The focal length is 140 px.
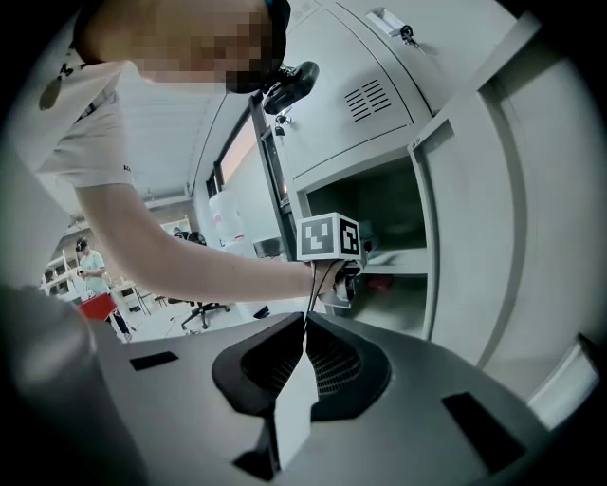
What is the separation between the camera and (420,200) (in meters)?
0.443

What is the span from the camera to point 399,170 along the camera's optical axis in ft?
1.501

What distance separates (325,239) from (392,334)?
0.145m

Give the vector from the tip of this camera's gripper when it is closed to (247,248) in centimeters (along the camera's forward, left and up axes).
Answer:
(112.7, 51.4, -1.9)

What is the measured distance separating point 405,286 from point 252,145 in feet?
6.718

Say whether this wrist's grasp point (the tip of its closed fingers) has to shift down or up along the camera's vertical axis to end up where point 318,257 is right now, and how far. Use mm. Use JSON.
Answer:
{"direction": "up", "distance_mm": 28}

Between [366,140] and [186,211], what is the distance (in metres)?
4.634

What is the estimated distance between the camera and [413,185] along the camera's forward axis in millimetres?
447

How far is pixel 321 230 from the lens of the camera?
0.204 meters

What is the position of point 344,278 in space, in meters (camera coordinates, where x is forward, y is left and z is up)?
(0.263, -0.075, -0.073)

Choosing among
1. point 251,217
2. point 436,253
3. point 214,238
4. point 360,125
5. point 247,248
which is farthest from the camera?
point 214,238

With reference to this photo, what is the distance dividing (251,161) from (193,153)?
1798 mm

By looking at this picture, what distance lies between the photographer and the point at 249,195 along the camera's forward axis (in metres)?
1.886

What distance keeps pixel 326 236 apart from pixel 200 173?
368.1cm

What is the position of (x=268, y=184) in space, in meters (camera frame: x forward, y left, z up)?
(1.411, 0.377, 0.577)

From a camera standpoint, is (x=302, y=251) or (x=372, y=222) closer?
(x=302, y=251)

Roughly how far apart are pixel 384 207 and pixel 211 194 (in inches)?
148.89

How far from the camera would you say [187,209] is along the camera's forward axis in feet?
10.823

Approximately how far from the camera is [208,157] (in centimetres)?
219.5

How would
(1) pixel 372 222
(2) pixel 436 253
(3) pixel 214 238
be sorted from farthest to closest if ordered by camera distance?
(3) pixel 214 238, (1) pixel 372 222, (2) pixel 436 253

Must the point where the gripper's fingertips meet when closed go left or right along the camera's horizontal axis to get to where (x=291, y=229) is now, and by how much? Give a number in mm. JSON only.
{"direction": "left", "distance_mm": 136}

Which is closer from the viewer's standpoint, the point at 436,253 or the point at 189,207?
the point at 436,253

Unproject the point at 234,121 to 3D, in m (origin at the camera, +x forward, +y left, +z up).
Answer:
(1.616, 1.025, 1.722)

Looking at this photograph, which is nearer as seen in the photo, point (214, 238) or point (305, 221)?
point (305, 221)

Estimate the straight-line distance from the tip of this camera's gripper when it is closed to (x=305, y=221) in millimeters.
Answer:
141

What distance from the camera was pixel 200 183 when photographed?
2.933 metres

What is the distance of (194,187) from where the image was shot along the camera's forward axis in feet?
9.841
